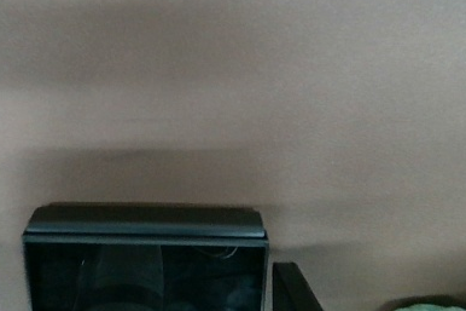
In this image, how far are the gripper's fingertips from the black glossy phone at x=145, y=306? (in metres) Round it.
Close to 0.02 metres.
